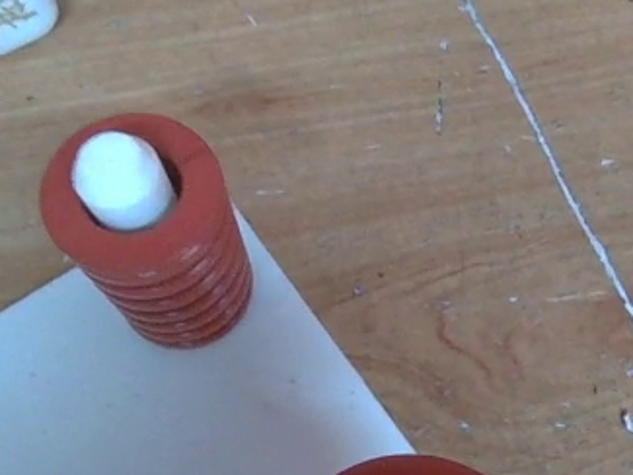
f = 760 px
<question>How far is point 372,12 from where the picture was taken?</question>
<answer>The distance from the camera to point 372,12 is 22.4 cm.</answer>
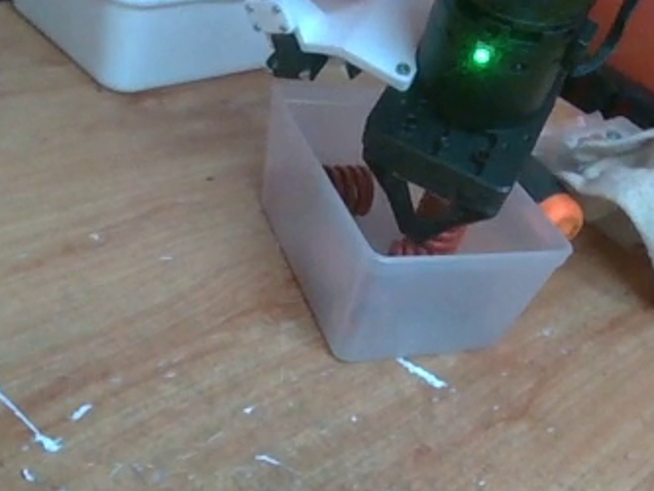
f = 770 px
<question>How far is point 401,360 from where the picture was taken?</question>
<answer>The distance from the camera to point 401,360 is 37.2 cm.</answer>
